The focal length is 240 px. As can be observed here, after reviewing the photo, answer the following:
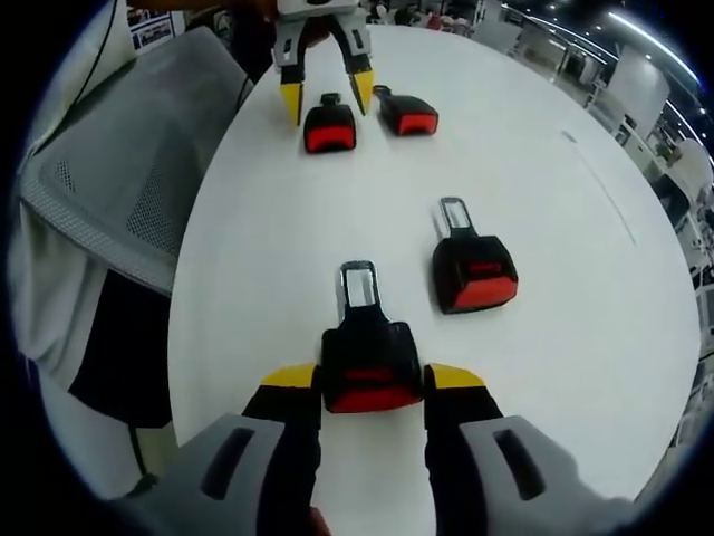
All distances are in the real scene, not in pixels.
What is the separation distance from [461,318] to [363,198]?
12.4 centimetres

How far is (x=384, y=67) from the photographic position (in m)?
0.366

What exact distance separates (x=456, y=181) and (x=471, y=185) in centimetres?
1.6

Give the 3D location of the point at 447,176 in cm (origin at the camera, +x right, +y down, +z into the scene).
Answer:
(8.5, -9.0, 21.4)

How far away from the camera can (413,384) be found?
0.351ft

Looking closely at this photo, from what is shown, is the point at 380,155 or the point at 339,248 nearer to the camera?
the point at 339,248

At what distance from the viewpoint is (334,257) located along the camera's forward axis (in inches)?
6.62

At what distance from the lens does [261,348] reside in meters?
0.136

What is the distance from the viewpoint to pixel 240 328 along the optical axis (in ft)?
0.462

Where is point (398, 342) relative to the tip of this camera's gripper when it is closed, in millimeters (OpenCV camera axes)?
(15, -22, -5)

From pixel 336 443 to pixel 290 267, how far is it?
0.122 metres

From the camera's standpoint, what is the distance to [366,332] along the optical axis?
12.7 cm

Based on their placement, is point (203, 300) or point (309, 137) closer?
point (203, 300)

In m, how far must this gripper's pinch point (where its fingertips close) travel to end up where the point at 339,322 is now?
0.039

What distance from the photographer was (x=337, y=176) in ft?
0.678

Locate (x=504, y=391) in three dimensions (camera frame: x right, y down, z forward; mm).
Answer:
(97, 85, 125)

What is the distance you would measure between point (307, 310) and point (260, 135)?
23.7cm

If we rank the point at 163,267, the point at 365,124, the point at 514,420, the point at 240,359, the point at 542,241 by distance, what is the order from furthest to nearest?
the point at 365,124, the point at 542,241, the point at 163,267, the point at 240,359, the point at 514,420

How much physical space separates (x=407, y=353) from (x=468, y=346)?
0.173 ft

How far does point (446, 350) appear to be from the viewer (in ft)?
0.457

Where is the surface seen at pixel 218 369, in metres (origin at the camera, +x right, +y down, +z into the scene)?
(-0.097, 0.068, 0.127)

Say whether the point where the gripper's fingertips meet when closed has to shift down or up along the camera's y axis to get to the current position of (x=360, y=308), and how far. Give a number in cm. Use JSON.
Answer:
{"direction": "up", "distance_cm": 3.7}

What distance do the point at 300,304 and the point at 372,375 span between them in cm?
6.9

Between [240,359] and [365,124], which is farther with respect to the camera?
[365,124]

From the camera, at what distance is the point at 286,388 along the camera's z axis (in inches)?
3.27

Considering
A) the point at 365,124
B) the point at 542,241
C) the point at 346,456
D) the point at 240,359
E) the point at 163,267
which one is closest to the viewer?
the point at 346,456

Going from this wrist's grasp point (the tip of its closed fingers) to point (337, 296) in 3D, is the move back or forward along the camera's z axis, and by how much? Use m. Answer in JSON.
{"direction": "forward", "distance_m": 0.029}
